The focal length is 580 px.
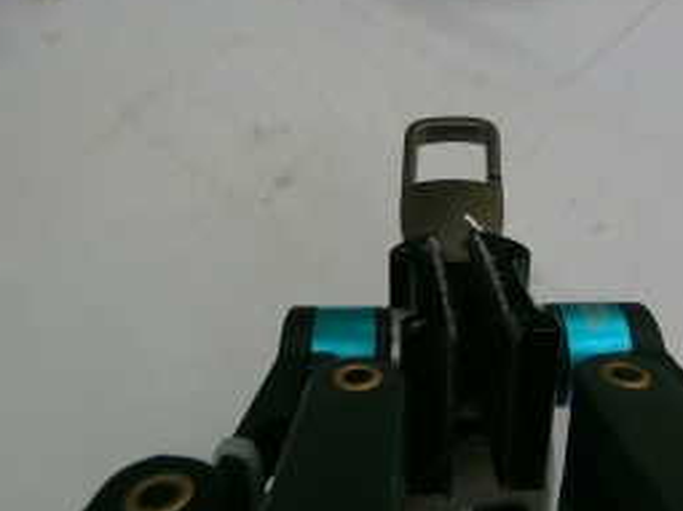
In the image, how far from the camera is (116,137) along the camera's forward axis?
282mm

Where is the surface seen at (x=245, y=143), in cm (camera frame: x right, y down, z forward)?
(-4.2, -5.0, 26.5)

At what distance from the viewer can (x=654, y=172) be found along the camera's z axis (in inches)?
8.51

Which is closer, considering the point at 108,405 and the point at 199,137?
the point at 108,405

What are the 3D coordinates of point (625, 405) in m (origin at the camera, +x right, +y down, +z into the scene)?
(0.033, 0.017, 0.064)

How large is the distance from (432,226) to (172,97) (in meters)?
0.210

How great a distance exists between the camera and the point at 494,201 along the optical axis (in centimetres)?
12.3

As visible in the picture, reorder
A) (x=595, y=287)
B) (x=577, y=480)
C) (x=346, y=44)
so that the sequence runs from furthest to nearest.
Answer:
(x=346, y=44), (x=595, y=287), (x=577, y=480)

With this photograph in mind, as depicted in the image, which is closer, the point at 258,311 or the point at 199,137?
the point at 258,311

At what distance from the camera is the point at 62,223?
0.256 meters

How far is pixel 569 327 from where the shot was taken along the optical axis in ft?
0.275

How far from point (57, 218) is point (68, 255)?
2.4 cm

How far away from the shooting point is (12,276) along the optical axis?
245 millimetres

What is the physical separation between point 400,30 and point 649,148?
0.136 m

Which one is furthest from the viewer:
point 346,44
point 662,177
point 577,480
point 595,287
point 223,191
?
point 346,44

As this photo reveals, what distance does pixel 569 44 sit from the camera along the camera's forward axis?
26.5 cm

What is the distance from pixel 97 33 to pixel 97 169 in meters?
0.109

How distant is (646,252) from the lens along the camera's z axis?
19.8 centimetres

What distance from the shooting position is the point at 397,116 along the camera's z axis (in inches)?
10.16

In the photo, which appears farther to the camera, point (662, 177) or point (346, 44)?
point (346, 44)

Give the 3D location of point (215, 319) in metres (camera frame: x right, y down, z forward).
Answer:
(-0.045, 0.023, 0.215)

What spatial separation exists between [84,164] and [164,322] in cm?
10.1

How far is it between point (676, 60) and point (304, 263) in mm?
189
